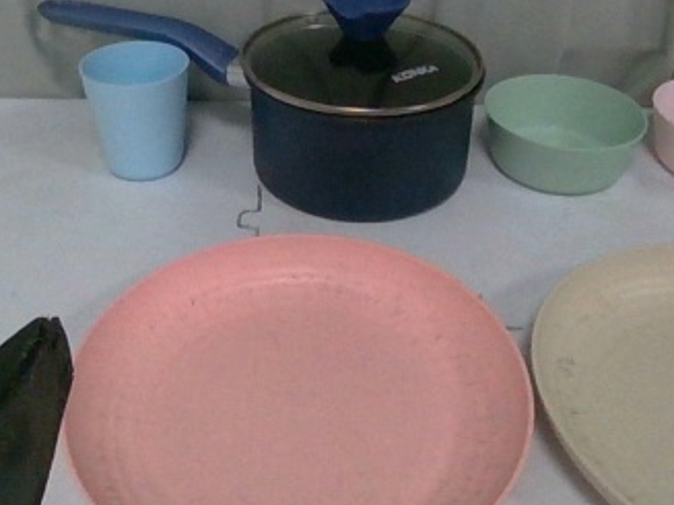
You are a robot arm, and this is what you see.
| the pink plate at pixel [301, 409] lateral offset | 1.4 cm left |
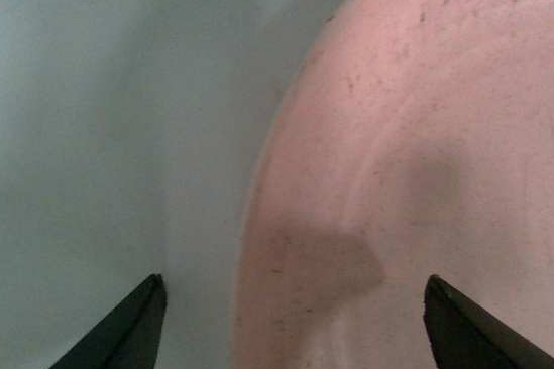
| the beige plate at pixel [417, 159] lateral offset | 3.7 cm right |
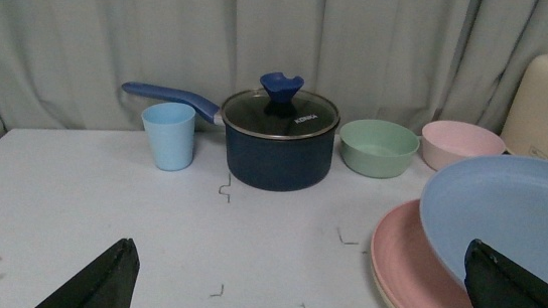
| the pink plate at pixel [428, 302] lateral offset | 15.7 cm right |
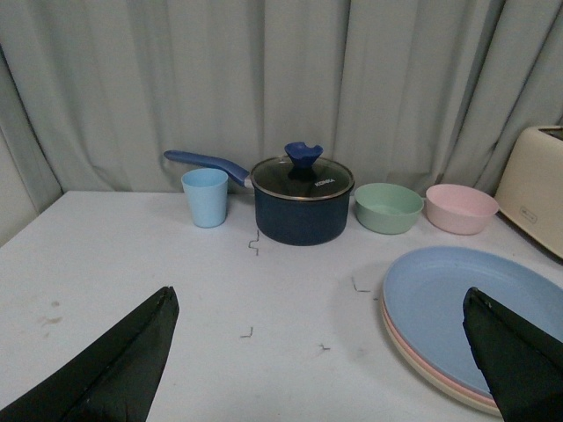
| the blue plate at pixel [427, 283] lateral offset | 18.7 cm right |
